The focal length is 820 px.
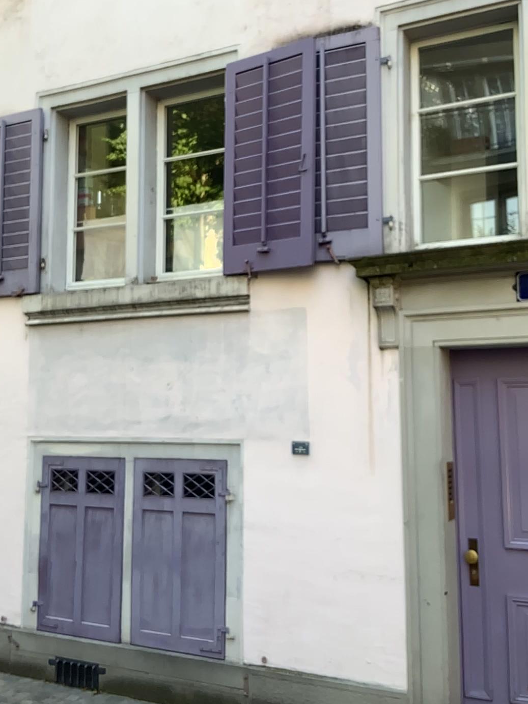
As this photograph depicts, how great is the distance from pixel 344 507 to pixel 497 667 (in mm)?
1134

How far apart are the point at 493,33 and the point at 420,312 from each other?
5.28ft

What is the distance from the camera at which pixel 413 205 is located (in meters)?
4.63

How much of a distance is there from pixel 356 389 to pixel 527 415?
0.93 metres

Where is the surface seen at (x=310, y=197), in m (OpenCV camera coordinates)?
(0.27, -0.90, 4.76)

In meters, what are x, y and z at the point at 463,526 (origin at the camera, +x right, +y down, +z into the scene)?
(1.07, 0.94, 4.47)

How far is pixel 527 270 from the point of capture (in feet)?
14.0

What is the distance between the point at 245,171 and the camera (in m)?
4.90

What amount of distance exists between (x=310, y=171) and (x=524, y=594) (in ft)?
8.54

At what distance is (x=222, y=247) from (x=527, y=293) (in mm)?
1803

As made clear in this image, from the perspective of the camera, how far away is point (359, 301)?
4637mm

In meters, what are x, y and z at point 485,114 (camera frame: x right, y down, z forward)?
(1.24, -1.33, 4.54)

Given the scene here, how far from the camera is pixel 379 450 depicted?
14.8ft

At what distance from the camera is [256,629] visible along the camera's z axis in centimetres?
483

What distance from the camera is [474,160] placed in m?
4.56

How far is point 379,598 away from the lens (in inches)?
175

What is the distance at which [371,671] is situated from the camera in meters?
4.44
